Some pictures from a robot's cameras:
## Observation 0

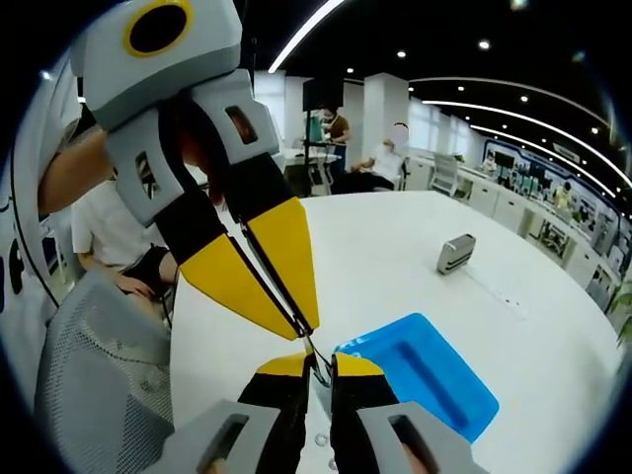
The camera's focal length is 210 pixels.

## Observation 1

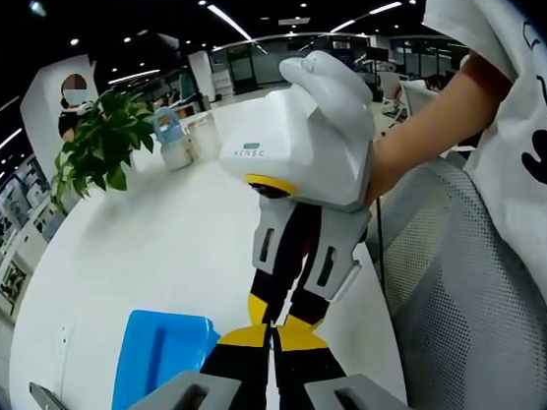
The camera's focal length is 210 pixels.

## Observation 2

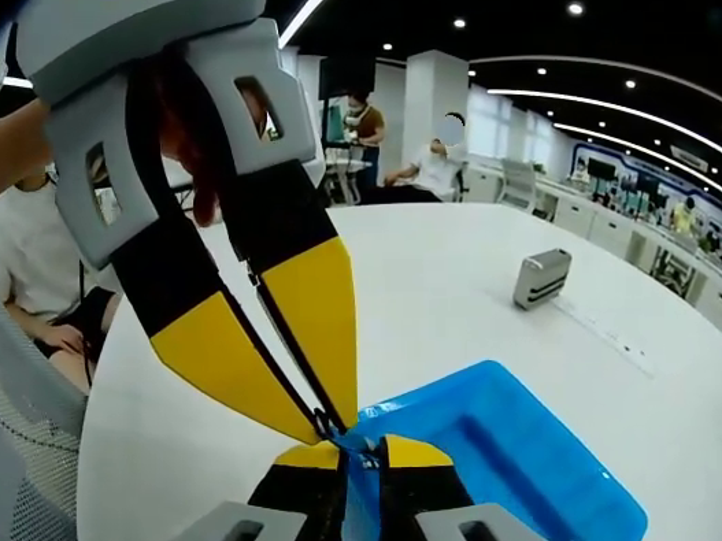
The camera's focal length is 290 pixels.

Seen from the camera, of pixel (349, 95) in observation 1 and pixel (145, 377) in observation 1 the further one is pixel (145, 377) in observation 1.
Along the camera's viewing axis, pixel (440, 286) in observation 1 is 6.5 in out.
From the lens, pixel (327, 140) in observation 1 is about 3.6 in away.
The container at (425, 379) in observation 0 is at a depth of 7.9 in.
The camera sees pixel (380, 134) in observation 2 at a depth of 95.0 in.
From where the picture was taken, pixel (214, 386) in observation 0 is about 7.5 in away.
